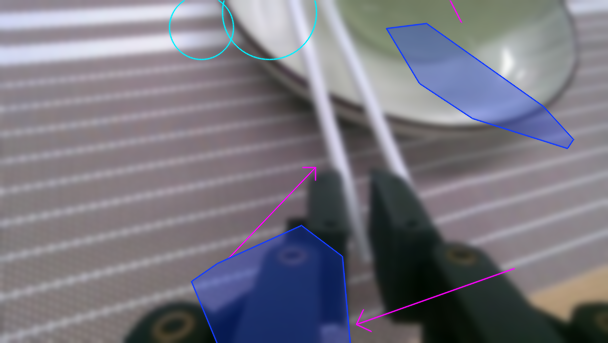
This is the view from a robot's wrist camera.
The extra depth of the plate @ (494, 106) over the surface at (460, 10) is 3.1cm.
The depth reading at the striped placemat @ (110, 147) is 14.3cm.
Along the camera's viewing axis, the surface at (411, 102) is 16.5cm out.
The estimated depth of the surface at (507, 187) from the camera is 15.7cm.
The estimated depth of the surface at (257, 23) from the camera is 17.3cm.
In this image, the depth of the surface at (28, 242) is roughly 12.1cm.
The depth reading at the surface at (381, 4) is 14.1cm.
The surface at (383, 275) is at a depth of 8.6cm.
